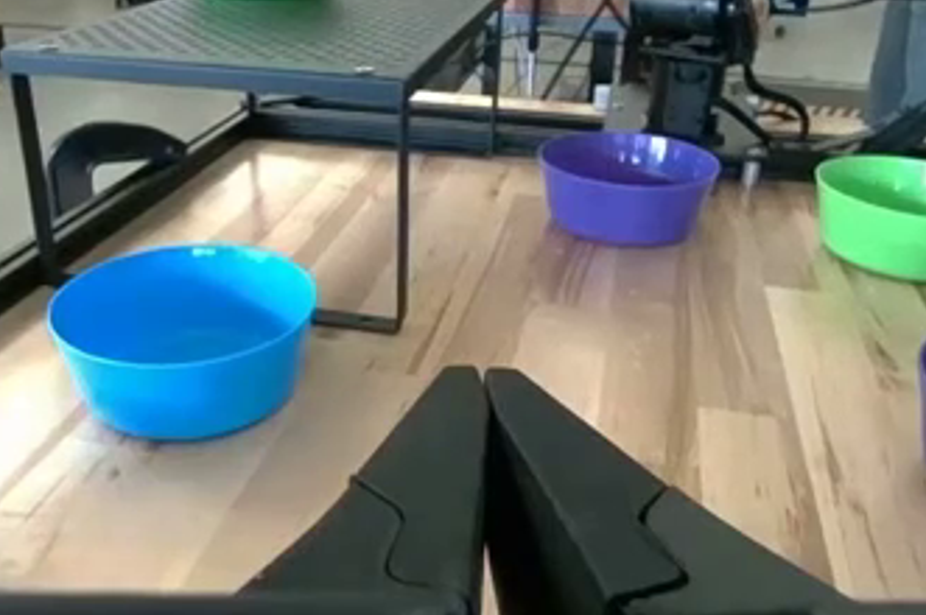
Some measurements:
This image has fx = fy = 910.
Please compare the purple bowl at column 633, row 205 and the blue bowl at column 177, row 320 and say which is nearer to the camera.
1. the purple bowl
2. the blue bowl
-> 2.
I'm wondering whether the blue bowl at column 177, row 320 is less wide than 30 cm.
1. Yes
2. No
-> 1.
